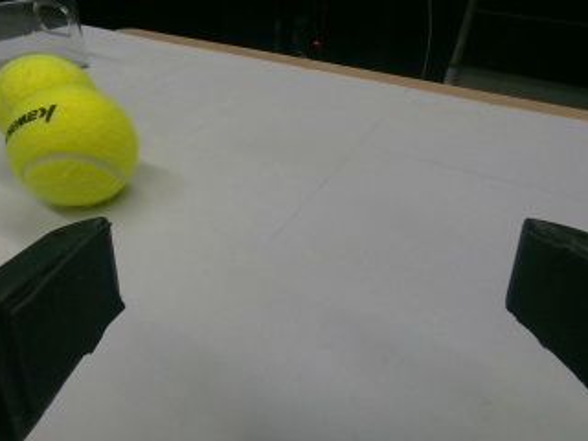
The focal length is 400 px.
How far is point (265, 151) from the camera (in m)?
0.291
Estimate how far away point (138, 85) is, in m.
0.396
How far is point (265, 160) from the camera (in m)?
0.281
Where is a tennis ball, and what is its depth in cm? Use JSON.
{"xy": [72, 142], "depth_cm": 19.4}
